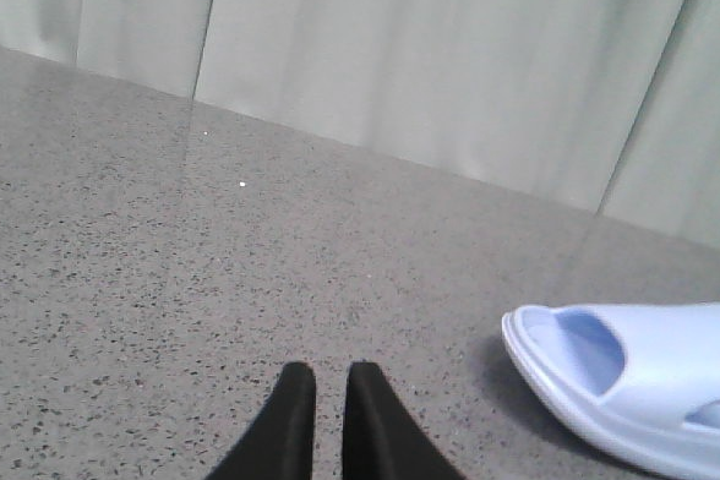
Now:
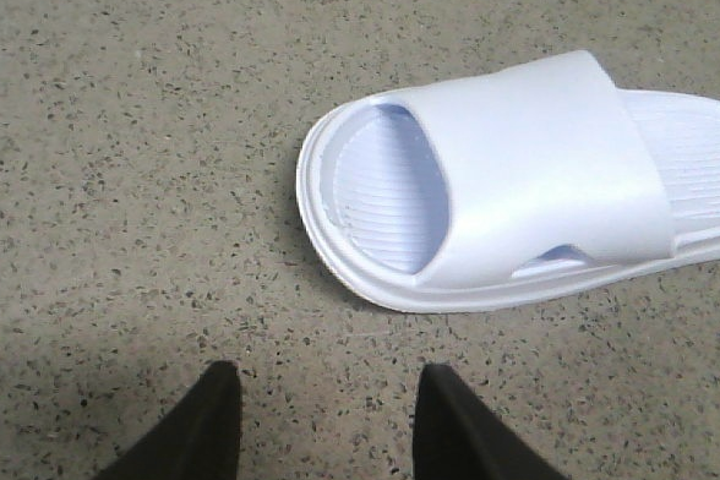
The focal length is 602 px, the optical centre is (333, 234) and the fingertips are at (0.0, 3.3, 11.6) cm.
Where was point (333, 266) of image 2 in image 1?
[533, 371]
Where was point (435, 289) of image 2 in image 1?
[616, 415]
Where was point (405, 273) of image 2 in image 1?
[590, 393]
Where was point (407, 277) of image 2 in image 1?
[591, 395]
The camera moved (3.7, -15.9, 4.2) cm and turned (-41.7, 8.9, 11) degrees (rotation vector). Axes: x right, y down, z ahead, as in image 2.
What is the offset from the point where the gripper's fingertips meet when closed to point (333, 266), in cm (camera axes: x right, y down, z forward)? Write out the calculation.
Match in image 1: (533, 371)
Lens distortion: small
With the camera's turn undone = (533, 371) rotated by (41.7, -8.9, -11) degrees = (427, -130)
Disparity in y = -130 - 266 = -396 px
Pixels from centre = -130 - 234 = -364 px
Depth = (focal length * move down - pixels from centre * move ahead) / disparity = (602 * (-15.9) - (-364) * 4.2) / (-396) = (-9571.8 - (-1528.8)) / (-396) = -8043 / (-396) = 20.3 cm
Right of the camera = (x - centre x) * depth / focal length = (333 - 333) * 20.3 / 602 = 0.0 cm
Down from the camera = (y - centre y) * depth / focal length = (266 - 234) * 20.3 / 602 = 1.1 cm
From the fingertips = (right, down, depth) - fingertips = (0.0, 1.1, 20.3) - (0.0, 3.3, 11.6) = (0.0, -2.2, 8.7) cm
Would closing now pinch that exact spot? no
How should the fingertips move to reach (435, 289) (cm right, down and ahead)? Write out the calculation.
Match in image 1: (616, 415)
Lens distortion: small
With the camera's turn undone = (616, 415) rotated by (41.7, -8.9, -11) degrees = (510, -95)
Disparity in y = -95 - 289 = -384 px
Pixels from centre = -95 - 234 = -329 px
Depth = (focal length * move down - pixels from centre * move ahead) / disparity = (602 * (-15.9) - (-329) * 4.2) / (-384) = (-9571.8 - (-1381.8)) / (-384) = -8190 / (-384) = 21.3 cm
Right of the camera = (x - centre x) * depth / focal length = (435 - 333) * 21.3 / 602 = 3.6 cm
Down from the camera = (y - centre y) * depth / focal length = (289 - 234) * 21.3 / 602 = 1.9 cm
From the fingertips = (right, down, depth) - fingertips = (3.6, 1.9, 21.3) - (0.0, 3.3, 11.6) = (3.6, -1.4, 9.7) cm
Would closing now pinch that exact spot? no
